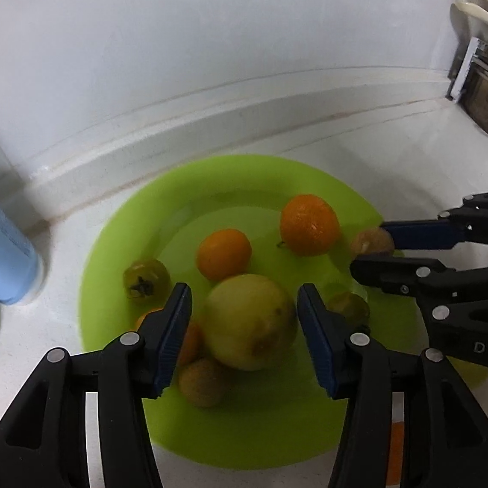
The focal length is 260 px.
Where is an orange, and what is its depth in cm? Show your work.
Pixel: (310, 226)
Endpoints: (286, 204), (330, 248)
Span in pixels = √((330 - 286)² + (248 - 204)²) = 62 px
Actual span ≈ 3.9 cm
Depth = focal length · actual span / span in pixels = 260 · 3.9 / 62 = 16.4 cm
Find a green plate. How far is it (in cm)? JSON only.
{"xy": [277, 419], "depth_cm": 11.2}
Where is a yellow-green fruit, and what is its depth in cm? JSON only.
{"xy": [248, 313], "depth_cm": 10.7}
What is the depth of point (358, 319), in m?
0.128
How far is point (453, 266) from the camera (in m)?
0.175
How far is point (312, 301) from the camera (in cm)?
10.0
